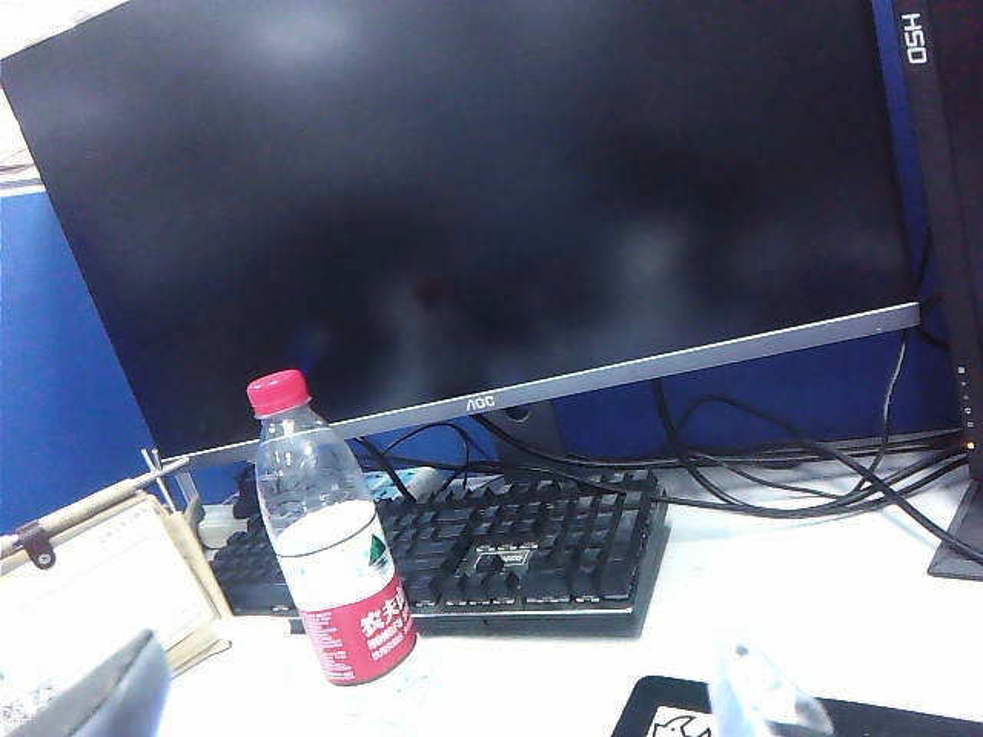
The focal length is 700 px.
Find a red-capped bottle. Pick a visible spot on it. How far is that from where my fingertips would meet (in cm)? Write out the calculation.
Where the fingertips would meet: at (435, 638), depth ≈ 9.6 cm
Red-capped bottle: at (315, 499), depth ≈ 40.3 cm
Ahead = object depth - fingertip depth = 40.3 - 9.6 = 30.7 cm
Right of the fingertips ≈ -9.8 cm
Down from the fingertips ≈ 4.0 cm
Distance = √(ahead² + right² + down²) = √(30.7² + (-9.8)² + 4.0²) = 32.5 cm
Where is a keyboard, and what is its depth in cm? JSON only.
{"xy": [516, 551], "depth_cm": 51.7}
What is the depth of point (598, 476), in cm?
55.3
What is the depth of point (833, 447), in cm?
60.9
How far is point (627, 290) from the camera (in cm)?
49.6
